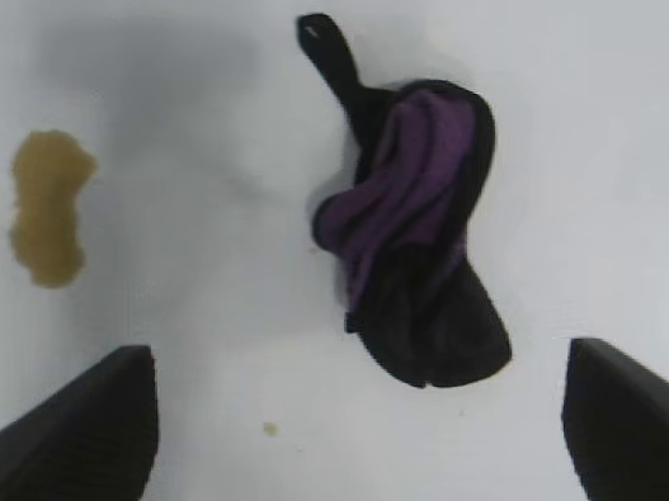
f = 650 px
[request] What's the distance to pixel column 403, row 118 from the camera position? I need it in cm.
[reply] 22.1cm
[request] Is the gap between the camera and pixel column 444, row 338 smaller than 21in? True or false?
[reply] True
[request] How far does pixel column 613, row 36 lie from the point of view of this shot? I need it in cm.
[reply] 24.6cm
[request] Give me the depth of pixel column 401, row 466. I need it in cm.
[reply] 25.9cm
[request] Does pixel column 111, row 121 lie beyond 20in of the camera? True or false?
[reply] False
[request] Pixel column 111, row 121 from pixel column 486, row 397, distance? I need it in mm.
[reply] 197mm
